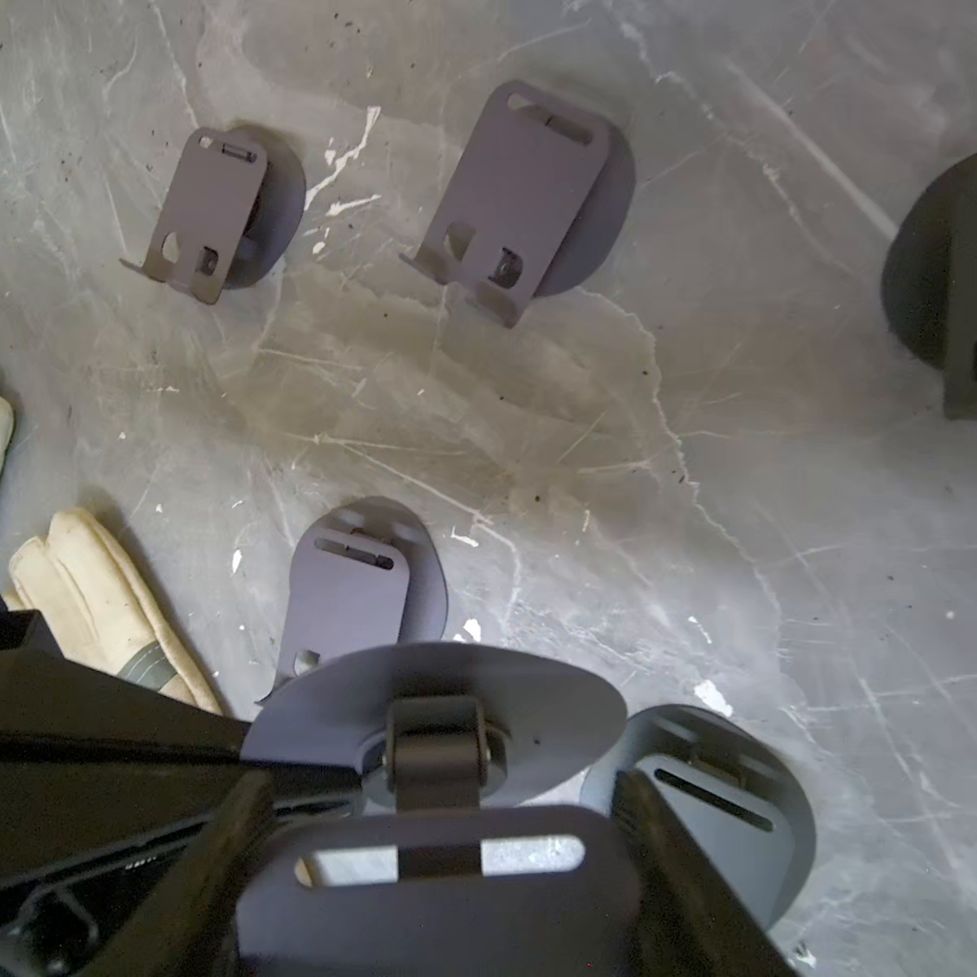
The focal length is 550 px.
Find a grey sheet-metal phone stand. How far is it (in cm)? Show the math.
Pixel: (533, 208)
Opposite edges: (456, 168), (609, 250)
Apparent span = √((609 - 456)² + (250 - 168)²) = 174 px
Actual span ≈ 7.6 cm
Depth = focal length × actual span / apparent span = 550 × 7.6 / 174 = 24.0 cm
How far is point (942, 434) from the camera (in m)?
0.203
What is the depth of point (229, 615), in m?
0.301
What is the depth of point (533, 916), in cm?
6.4
